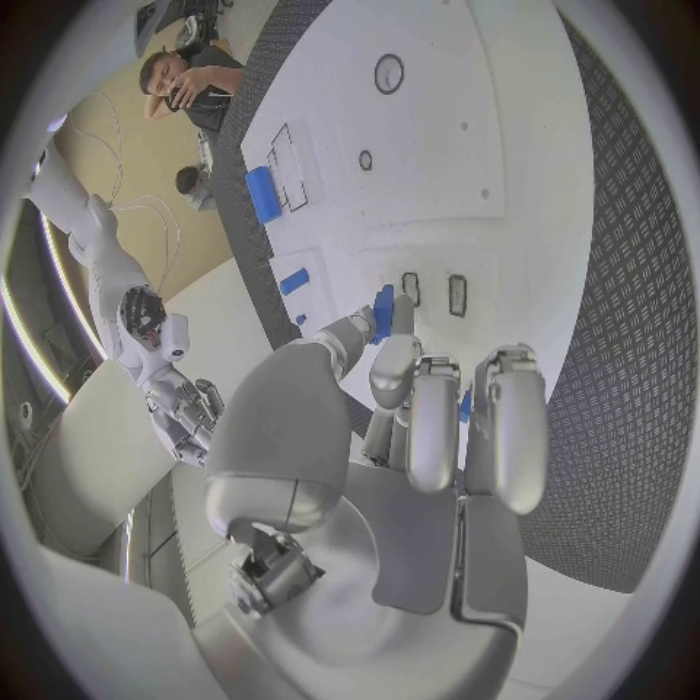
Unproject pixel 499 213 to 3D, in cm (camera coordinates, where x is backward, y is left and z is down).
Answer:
(-7.8, -7.7, -5.9)

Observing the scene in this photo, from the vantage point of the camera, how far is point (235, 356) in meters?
1.233

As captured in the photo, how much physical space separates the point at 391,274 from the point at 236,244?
431 millimetres

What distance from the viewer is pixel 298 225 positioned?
21.4 cm

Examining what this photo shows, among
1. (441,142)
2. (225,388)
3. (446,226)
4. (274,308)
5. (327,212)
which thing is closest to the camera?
(441,142)

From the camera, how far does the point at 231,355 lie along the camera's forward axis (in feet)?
3.979

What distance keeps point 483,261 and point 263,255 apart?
1.147 ft

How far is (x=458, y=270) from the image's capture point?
112mm

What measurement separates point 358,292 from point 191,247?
1489 mm

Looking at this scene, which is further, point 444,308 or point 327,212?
point 327,212

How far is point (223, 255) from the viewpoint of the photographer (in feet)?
3.841

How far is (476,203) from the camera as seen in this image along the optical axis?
0.277ft

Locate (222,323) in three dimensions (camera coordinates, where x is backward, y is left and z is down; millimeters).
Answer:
(-1146, 869, -154)

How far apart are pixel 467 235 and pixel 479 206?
17 millimetres

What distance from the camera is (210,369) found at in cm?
113.4

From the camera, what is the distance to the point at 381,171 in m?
0.114

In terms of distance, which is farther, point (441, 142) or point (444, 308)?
point (444, 308)

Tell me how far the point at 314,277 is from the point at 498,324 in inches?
7.28

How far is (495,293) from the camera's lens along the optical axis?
102 millimetres

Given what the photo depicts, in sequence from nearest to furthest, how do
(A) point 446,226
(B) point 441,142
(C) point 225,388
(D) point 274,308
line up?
(B) point 441,142 → (A) point 446,226 → (D) point 274,308 → (C) point 225,388

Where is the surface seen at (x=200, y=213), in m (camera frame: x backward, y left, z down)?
(-1.042, 1.098, -0.796)

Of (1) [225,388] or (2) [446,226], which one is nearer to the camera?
(2) [446,226]

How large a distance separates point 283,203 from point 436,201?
0.599ft
